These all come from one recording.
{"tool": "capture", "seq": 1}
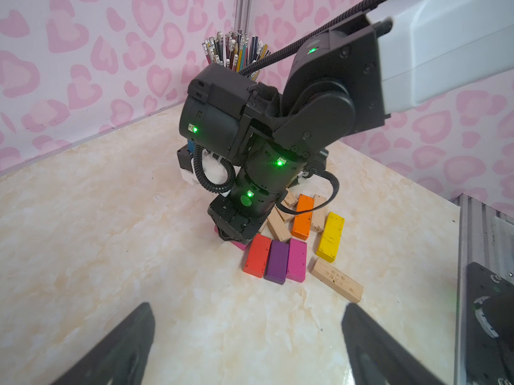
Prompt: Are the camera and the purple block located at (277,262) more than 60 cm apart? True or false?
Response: false

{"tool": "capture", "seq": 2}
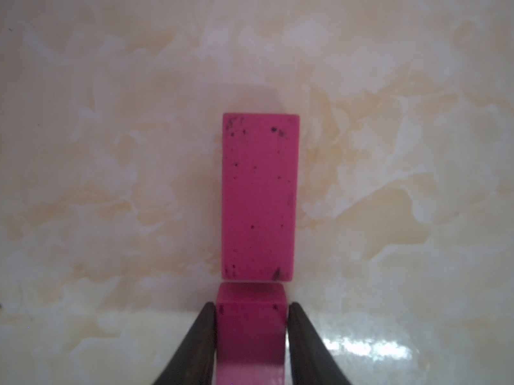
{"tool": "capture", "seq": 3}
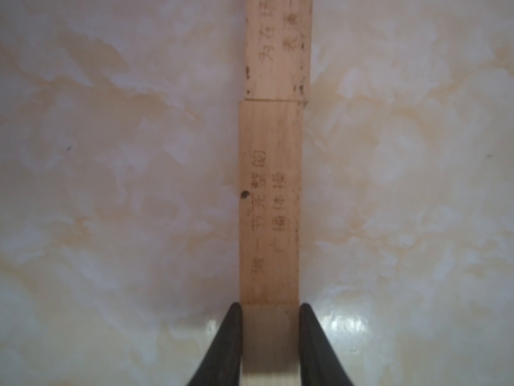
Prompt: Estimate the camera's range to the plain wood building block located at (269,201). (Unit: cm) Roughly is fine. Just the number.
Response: 8

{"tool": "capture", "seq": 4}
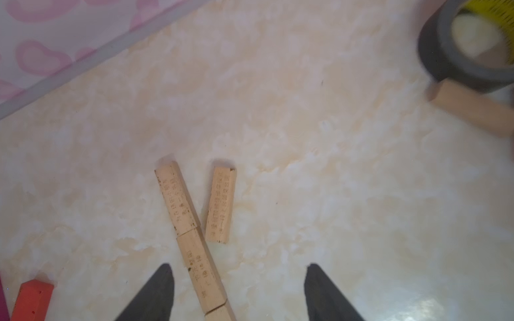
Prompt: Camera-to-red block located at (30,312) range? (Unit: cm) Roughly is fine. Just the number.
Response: 23

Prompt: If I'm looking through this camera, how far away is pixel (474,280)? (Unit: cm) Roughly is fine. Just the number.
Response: 24

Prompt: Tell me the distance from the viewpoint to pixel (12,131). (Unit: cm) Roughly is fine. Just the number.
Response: 27

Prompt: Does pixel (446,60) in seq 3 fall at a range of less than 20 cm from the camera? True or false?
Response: true

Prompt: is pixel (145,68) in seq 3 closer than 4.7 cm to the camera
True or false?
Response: false

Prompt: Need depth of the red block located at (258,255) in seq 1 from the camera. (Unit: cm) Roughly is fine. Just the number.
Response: 33

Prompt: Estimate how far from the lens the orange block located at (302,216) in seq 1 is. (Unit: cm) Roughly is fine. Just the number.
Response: 40

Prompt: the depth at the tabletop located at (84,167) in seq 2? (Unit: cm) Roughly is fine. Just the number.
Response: 9

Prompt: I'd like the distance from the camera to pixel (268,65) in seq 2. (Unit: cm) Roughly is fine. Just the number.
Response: 9

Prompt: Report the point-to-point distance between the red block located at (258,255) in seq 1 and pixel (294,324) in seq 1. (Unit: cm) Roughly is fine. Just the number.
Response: 10

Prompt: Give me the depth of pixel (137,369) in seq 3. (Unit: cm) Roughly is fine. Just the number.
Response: 11

